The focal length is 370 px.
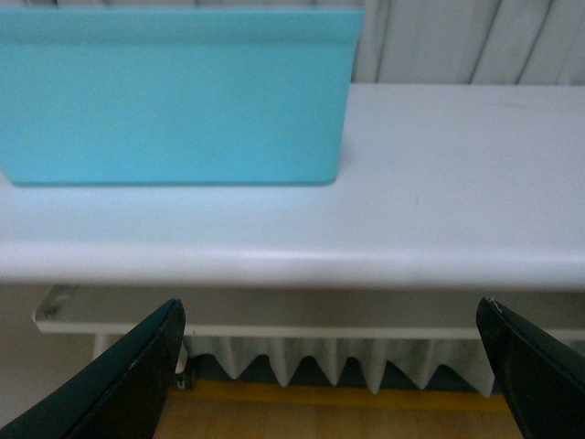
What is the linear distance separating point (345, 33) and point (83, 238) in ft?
0.700

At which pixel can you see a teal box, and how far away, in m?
[173,96], 0.245 m

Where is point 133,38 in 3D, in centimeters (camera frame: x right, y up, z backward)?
(-9.7, 11.4, -22.3)

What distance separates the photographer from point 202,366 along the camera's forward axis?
2.920 ft

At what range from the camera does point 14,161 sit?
0.897 ft

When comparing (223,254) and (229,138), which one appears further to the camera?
(229,138)

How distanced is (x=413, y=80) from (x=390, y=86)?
3.6 cm

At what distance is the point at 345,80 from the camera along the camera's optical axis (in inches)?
9.65

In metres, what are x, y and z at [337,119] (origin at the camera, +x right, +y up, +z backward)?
(0.033, 0.076, -0.262)

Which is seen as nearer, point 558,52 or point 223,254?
point 223,254

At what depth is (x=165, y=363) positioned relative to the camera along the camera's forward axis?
0.088 metres

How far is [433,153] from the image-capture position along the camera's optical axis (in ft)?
1.156

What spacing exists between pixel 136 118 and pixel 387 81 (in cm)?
42.9

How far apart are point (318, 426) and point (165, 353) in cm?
88.3

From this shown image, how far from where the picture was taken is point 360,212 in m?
0.263

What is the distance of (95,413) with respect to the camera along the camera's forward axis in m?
0.063

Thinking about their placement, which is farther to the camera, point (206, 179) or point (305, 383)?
point (305, 383)

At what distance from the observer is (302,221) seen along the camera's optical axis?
25.2cm
